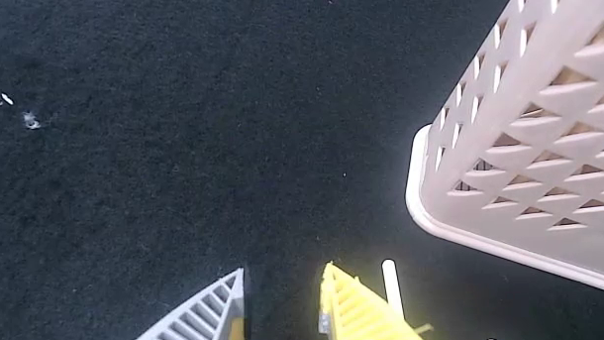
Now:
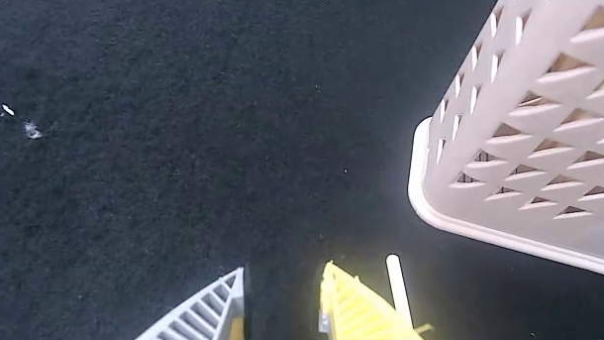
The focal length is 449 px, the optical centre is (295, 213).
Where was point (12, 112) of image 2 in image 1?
[11, 101]
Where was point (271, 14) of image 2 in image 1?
[275, 15]
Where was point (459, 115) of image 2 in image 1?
[460, 124]
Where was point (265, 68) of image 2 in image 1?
[268, 69]
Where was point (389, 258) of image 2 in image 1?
[385, 263]
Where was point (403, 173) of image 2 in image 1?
[401, 179]
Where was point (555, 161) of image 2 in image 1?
[553, 172]
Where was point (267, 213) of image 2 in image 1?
[265, 213]
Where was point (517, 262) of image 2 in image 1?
[510, 271]
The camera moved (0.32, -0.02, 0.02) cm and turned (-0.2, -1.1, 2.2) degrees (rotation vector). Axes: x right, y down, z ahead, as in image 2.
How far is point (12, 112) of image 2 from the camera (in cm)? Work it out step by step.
Same point in image 1: (11, 101)
Lens distortion: small
Corrected for the turn = (11, 101) rotated by (0.2, 1.1, -2.2) degrees = (19, 111)
Parallax in x = 19 - 12 = 7 px, too small to triangulate
Depth ≈ 21.1 cm
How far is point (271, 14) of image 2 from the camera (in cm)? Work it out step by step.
Same point in image 1: (275, 15)
Lens distortion: small
Corrected for the turn = (275, 15) rotated by (0.2, 1.1, -2.2) degrees = (276, 14)
Parallax in x = 276 - 271 = 5 px, too small to triangulate
Depth ≈ 27.6 cm
